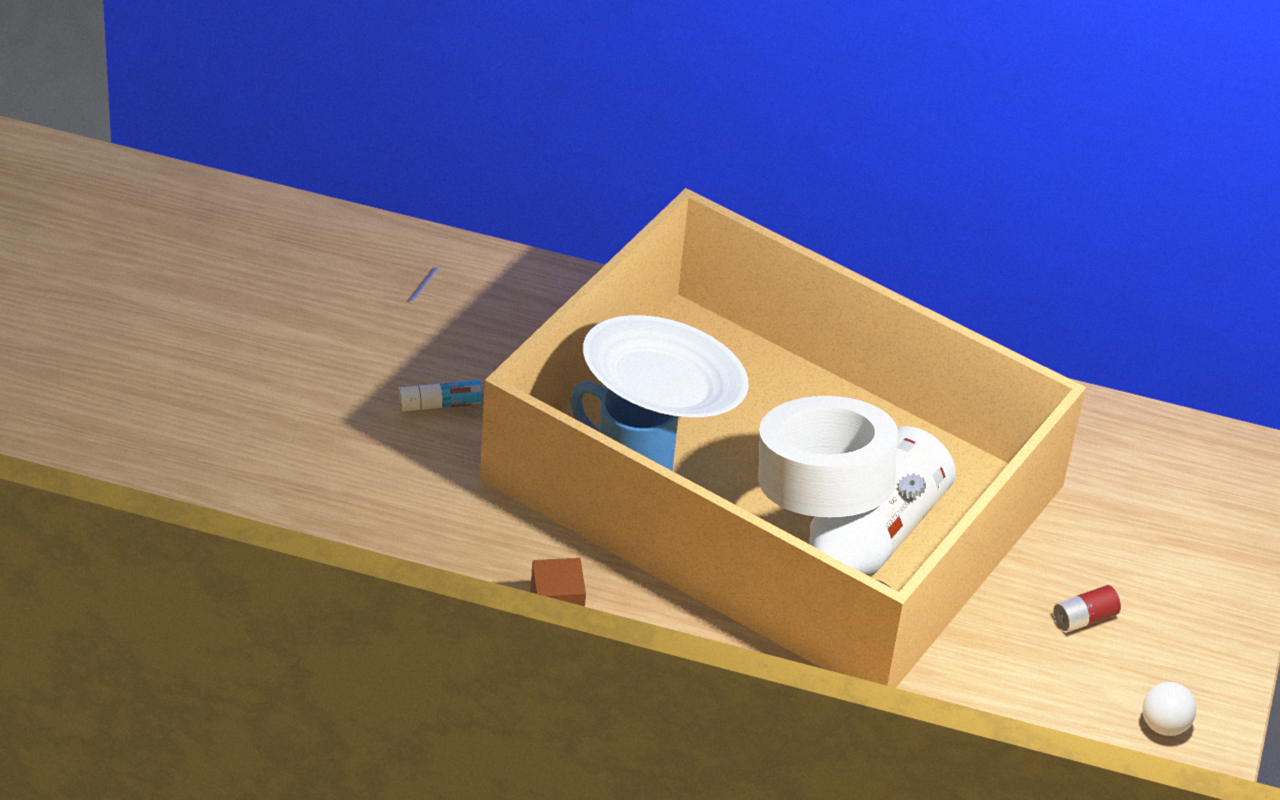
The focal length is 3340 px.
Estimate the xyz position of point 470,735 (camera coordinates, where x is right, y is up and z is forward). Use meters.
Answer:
(-0.111, -0.219, 2.188)

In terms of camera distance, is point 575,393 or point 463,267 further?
point 463,267

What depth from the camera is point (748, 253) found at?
114.69 inches

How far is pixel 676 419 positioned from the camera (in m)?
2.776

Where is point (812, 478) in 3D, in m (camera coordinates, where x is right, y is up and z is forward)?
(0.139, -0.063, 2.686)

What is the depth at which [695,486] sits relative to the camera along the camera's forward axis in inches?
105.20

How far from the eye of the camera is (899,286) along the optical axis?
3.401 meters

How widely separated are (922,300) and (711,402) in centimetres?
68.0

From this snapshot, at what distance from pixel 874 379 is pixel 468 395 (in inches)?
13.95

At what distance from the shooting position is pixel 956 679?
2707mm

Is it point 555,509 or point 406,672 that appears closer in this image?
point 406,672

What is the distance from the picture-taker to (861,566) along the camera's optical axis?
8.958ft

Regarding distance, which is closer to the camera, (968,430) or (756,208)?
(968,430)

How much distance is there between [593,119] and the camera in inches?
132.37

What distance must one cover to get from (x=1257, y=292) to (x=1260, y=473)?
1.385ft

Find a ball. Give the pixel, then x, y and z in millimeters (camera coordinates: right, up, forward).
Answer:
[1169,708], at (420, -245, 2651)

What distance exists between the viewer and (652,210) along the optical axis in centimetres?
342.4

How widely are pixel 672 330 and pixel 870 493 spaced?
0.815 ft
